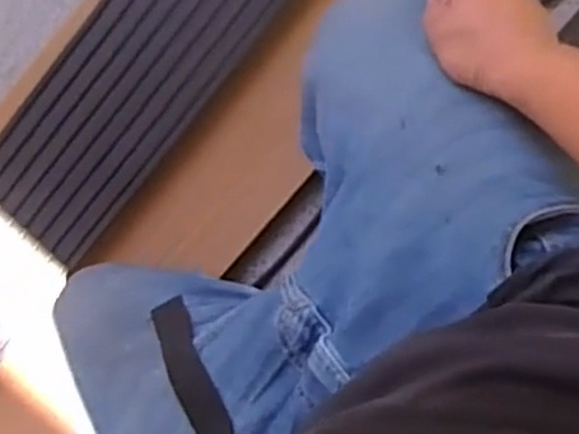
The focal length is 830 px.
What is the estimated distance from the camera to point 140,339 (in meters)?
0.700

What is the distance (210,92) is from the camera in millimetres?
906

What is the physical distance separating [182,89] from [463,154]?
387mm

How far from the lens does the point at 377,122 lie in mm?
667

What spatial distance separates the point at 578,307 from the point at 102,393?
0.398 m

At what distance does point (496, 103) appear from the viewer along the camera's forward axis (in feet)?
2.007

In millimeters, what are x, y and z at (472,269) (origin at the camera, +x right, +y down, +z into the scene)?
(124, 36, 568)

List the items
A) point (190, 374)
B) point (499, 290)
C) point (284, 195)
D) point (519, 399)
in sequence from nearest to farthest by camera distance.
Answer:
point (519, 399), point (499, 290), point (190, 374), point (284, 195)

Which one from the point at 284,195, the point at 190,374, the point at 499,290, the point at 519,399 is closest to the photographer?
the point at 519,399

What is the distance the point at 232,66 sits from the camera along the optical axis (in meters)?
0.904

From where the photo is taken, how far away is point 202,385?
2.111 ft

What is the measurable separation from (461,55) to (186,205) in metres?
0.381

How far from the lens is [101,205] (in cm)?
90.3

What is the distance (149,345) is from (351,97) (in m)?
0.266

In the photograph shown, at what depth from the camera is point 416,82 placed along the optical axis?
65.4 centimetres

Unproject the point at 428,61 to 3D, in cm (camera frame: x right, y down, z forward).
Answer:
(10.5, -11.6, 65.6)

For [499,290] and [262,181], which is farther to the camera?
[262,181]

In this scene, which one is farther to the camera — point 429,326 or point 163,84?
point 163,84

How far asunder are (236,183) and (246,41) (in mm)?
147

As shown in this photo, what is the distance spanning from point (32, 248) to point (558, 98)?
1.897 feet

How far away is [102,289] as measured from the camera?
0.796 meters

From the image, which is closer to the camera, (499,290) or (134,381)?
(499,290)

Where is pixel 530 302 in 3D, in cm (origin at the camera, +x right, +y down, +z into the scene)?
(15.5, 5.6, 53.9)
